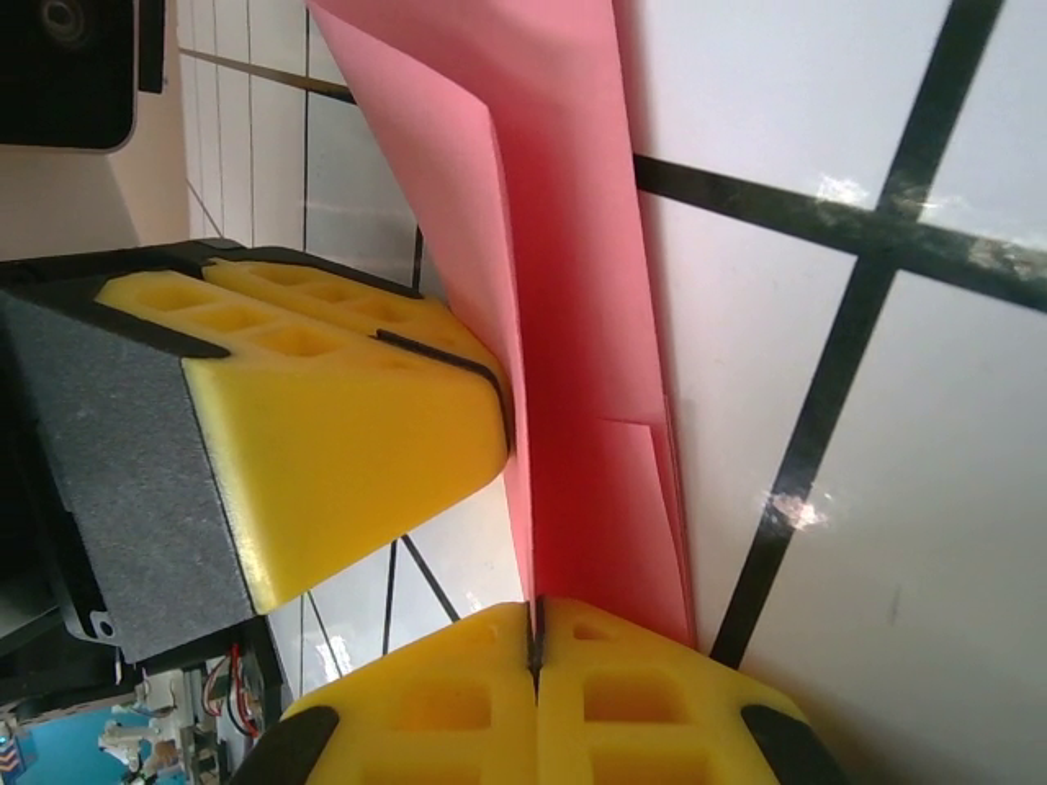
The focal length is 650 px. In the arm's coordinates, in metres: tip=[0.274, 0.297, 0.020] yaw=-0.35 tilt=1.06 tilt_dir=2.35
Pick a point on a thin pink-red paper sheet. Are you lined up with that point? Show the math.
Thin pink-red paper sheet: at (493, 102)
Spot straight below the gripper: (595, 620)
Error right in the image ~ -0.006 m
Error up in the image ~ 0.077 m
Image right, in the arm's axes = (cos(yaw), sin(yaw)) = (cos(-0.35), sin(-0.35)) = (0.939, -0.343)
Image up, in the arm's axes = (-sin(yaw), cos(yaw)) = (0.343, 0.939)
Move = error right * image right + error up * image up = -0.006 * (0.939, -0.343) + 0.077 * (0.343, 0.939) = (0.021, 0.074) m
New position = tip + move = (0.274, 0.297) + (0.021, 0.074) = (0.295, 0.371) m
Length of the move = sqrt(0.021**2 + 0.074**2) = 0.077 m
Lined up (within 0.02 m)? 0.077 >= 0.02, so no
